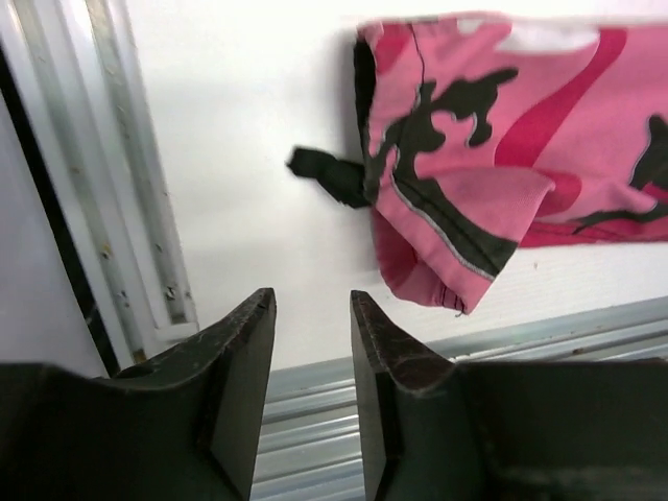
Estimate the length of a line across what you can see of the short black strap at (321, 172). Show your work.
Actual span ≈ 4.0 cm
Opposite edges: (289, 160), (363, 188)
Span in pixels = √((363 - 289)² + (188 - 160)²) = 79 px
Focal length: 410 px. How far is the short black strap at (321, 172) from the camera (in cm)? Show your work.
Distance from the camera = focal length × actual span / span in pixels = 410 × 4.0 / 79 = 20.8 cm
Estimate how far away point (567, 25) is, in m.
0.18
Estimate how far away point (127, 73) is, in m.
0.17
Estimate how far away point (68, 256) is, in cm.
20.7
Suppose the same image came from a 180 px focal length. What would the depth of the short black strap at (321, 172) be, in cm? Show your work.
Distance from the camera = focal length × actual span / span in pixels = 180 × 4.0 / 79 = 9.1 cm
